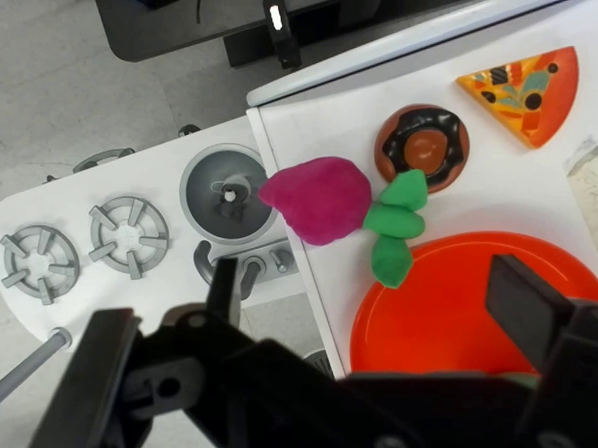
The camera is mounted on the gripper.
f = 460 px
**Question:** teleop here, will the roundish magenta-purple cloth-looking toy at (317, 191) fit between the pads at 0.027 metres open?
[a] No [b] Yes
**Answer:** [a]

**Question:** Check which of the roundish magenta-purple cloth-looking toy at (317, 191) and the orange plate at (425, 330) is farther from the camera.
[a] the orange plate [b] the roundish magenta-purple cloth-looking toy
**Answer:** [a]

